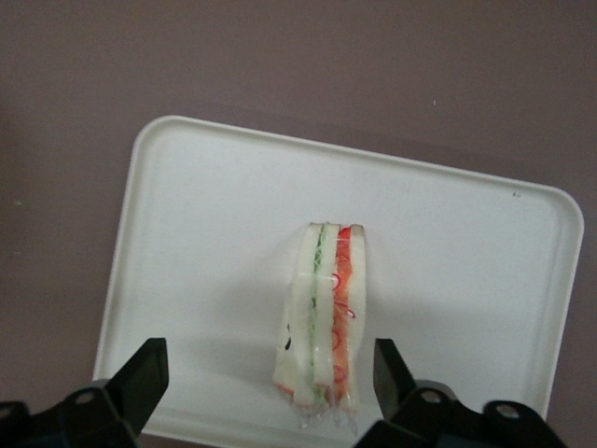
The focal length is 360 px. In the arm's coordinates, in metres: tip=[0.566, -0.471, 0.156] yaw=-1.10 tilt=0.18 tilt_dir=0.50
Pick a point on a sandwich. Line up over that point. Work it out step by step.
Sandwich: at (322, 317)
Where the gripper would land: (285, 299)
Offset right in the image ~ 0.026 m
Offset up in the image ~ -0.008 m
Image right, in the arm's axes = (cos(yaw), sin(yaw)) = (cos(-1.10), sin(-1.10)) = (0.454, -0.891)
Image up, in the arm's axes = (-sin(yaw), cos(yaw)) = (0.891, 0.454)
Move = offset right * image right + offset up * image up = 0.026 * (0.454, -0.891) + (-0.008) * (0.891, 0.454) = (0.005, -0.027) m
Goal = tip + move = (0.566, -0.471) + (0.005, -0.027) = (0.571, -0.498) m
Distance to move = sqrt(0.005**2 + (-0.027)**2) = 0.027 m
Lined up already (within 0.02 m)? 0.027 >= 0.02, so no
